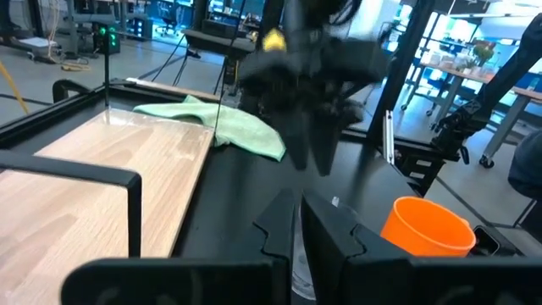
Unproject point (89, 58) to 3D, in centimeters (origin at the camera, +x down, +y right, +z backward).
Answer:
(-134.4, -255.7, -377.6)

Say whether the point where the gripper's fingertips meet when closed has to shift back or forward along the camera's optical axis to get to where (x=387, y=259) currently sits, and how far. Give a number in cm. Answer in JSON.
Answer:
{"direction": "back", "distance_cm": 6.6}

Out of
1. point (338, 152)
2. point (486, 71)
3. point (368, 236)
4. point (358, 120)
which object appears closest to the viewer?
point (368, 236)

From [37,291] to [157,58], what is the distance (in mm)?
4441

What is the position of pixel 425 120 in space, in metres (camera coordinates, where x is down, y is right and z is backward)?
(-0.506, 2.217, -3.965)

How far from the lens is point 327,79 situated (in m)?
0.29

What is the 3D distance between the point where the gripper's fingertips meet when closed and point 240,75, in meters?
0.18

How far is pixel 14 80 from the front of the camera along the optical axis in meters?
2.62

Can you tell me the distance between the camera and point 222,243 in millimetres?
325

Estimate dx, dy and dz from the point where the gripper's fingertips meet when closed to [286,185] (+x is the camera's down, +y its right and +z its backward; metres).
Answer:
(0.032, 0.013, -0.366)

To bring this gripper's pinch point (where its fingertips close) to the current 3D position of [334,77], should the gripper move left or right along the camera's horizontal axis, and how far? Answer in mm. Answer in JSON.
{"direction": "right", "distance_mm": 55}

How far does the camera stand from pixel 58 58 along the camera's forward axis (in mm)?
3411

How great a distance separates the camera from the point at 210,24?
3.567 ft

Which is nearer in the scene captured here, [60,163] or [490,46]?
[60,163]

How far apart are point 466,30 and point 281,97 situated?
469.6 centimetres

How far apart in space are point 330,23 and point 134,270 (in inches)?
12.01

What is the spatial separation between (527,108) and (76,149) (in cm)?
425.9

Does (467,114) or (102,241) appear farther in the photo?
(467,114)

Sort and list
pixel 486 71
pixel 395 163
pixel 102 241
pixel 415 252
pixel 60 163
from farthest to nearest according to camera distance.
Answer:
pixel 486 71
pixel 395 163
pixel 415 252
pixel 102 241
pixel 60 163

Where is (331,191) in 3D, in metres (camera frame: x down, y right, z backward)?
(0.063, 0.104, -0.488)

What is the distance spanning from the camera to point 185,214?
35.4 centimetres

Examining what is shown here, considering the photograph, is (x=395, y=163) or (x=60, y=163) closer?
(x=60, y=163)

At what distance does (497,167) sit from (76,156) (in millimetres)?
4002

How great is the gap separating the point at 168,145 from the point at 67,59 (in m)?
4.11

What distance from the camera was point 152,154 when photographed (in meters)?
0.41

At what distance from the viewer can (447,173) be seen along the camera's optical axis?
266.0 centimetres

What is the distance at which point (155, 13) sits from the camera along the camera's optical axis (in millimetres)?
4432
